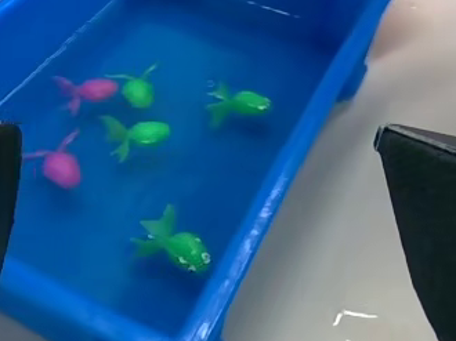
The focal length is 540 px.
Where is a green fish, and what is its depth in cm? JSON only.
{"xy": [183, 247], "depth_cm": 24.5}
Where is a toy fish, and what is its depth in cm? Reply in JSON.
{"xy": [246, 102], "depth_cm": 31.5}
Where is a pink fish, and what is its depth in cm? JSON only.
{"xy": [60, 167], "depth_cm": 27.4}
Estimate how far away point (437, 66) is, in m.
0.369
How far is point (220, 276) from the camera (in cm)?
18.3
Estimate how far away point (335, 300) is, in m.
0.245
